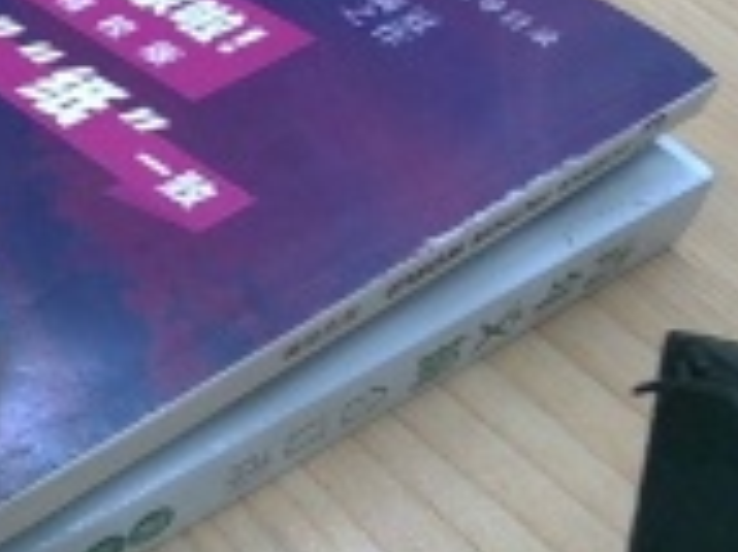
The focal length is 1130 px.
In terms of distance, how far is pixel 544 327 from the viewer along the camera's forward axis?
0.18 metres

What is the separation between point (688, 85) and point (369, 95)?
1.77 inches

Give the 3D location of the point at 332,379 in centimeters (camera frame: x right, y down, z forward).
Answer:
(-0.5, 1.4, 15.1)

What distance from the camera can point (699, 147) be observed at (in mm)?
216

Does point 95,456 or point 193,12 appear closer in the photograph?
point 95,456

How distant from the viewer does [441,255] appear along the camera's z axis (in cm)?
15.0

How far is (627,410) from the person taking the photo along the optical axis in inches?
6.88

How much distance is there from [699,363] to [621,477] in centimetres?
7.6

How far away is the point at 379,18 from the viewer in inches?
6.95

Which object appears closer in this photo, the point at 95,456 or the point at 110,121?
the point at 95,456

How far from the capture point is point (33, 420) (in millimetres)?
122

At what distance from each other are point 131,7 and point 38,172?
39mm

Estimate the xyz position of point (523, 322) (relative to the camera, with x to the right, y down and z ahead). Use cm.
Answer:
(2.2, 0.7, 17.8)

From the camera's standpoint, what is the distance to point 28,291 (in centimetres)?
13.4

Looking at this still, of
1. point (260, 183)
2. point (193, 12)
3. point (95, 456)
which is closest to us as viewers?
point (95, 456)

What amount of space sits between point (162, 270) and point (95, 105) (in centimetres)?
3.3

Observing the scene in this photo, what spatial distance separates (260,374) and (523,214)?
0.149 ft

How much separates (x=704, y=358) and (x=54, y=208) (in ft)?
0.27

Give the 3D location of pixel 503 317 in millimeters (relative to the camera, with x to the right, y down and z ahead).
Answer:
(18, 6, 171)

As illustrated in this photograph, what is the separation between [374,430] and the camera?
0.545ft

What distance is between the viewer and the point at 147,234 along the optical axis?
0.14 m

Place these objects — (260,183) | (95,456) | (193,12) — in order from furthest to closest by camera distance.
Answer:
(193,12) → (260,183) → (95,456)
